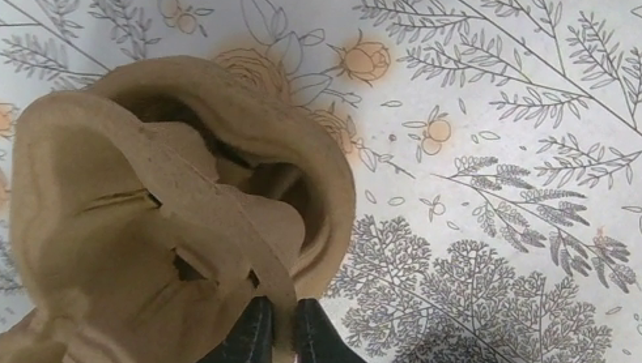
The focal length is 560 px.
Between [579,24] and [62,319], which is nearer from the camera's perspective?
[62,319]

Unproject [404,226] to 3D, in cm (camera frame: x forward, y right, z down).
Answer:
(26.8, 3.9, 2.2)

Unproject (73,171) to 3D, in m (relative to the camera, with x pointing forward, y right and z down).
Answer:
(0.166, -0.074, -0.003)

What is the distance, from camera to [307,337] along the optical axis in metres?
0.11

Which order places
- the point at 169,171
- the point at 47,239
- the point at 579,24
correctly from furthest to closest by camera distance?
the point at 579,24 → the point at 47,239 → the point at 169,171

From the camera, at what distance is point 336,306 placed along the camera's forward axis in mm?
281

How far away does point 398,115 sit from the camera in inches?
10.00

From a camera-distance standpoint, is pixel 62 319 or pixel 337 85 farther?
pixel 337 85

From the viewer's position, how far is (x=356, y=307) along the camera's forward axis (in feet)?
0.92

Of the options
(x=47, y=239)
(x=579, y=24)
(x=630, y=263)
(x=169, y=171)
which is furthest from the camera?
(x=630, y=263)

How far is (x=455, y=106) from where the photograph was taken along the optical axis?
0.25 metres

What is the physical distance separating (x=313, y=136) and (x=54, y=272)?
97 millimetres

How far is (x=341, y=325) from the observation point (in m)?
0.28

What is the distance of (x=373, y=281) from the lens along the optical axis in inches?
10.90

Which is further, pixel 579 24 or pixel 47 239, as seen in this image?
pixel 579 24

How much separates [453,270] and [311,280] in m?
0.10

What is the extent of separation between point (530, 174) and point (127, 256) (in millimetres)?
177

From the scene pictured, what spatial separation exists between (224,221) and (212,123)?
1.89 inches

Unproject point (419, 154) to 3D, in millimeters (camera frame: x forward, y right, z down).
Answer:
(258, 44, -12)

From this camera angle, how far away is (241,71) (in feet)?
0.82

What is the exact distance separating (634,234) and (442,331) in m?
0.10

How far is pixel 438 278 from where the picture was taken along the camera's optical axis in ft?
0.90

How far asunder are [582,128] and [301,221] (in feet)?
0.46
